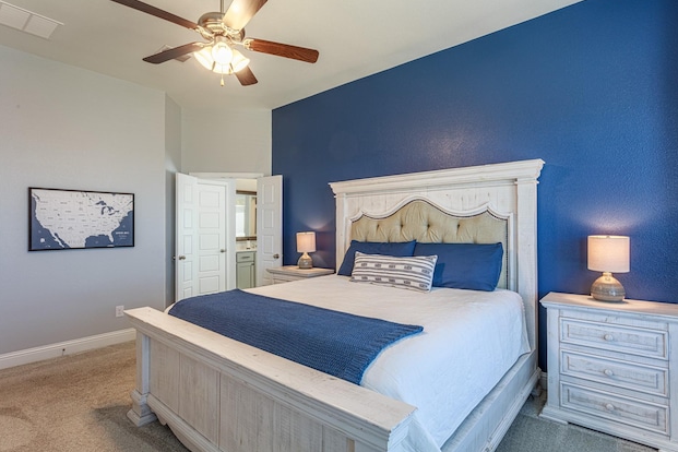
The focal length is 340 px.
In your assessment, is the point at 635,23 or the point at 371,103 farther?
the point at 371,103

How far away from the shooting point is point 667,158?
2.19 metres

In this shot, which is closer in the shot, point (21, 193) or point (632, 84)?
point (632, 84)

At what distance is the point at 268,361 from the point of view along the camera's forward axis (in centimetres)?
140

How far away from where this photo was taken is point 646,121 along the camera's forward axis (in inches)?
88.7

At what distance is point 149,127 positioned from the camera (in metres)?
3.98

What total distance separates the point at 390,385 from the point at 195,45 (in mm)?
2227

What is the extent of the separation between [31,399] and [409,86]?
403cm

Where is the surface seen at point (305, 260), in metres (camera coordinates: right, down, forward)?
(-0.39, 0.40, 3.99)

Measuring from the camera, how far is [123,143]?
3.78 m

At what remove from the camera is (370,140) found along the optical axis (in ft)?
12.2

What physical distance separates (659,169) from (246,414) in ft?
9.37

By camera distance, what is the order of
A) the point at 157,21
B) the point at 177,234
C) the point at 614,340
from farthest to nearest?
the point at 177,234, the point at 157,21, the point at 614,340

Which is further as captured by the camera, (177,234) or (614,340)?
(177,234)

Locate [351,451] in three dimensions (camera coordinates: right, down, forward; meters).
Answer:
(0.04, 0.70, 1.07)

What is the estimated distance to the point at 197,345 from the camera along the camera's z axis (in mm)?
1613

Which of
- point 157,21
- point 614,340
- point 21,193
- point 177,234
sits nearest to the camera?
point 614,340

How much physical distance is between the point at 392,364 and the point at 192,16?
2840 mm

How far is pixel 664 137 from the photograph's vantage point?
7.21 feet

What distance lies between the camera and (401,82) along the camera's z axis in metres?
3.46

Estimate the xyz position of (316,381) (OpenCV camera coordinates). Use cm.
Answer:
(-8, 55, 121)

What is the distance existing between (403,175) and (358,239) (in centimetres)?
81

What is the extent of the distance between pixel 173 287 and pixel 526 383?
3995mm
